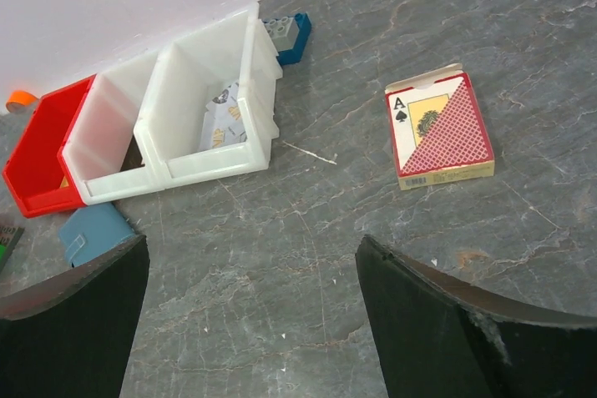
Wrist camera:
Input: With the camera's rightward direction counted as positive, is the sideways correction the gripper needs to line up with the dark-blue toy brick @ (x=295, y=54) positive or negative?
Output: positive
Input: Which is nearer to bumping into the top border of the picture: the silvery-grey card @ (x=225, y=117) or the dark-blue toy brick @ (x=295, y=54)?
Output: the dark-blue toy brick
